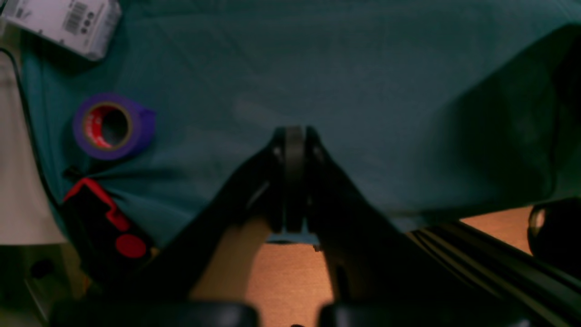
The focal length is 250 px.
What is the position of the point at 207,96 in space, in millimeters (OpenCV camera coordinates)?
(-70, -55, 197)

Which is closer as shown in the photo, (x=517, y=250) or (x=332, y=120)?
(x=332, y=120)

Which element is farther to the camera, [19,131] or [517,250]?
[517,250]

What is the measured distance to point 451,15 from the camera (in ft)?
0.61

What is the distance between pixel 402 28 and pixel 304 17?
76 millimetres

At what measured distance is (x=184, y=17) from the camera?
0.626ft

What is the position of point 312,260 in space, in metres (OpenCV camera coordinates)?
(0.069, 0.378, 0.986)

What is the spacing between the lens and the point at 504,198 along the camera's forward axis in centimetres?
19.8

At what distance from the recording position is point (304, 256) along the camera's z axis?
0.99 meters

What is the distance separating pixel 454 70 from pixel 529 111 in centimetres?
6.8

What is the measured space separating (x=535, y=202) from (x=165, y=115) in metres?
0.31

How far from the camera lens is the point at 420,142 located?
195mm

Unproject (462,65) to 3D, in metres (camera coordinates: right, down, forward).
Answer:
(0.129, -0.077, 0.189)

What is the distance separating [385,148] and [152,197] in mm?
195

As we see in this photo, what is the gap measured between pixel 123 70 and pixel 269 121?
0.12m

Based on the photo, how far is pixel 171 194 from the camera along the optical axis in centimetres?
20.5

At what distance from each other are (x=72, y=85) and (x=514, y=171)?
1.197ft

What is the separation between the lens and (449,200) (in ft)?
0.65

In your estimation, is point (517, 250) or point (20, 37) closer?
point (20, 37)

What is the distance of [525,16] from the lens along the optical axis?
18.3 centimetres

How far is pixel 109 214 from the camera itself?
0.644 feet
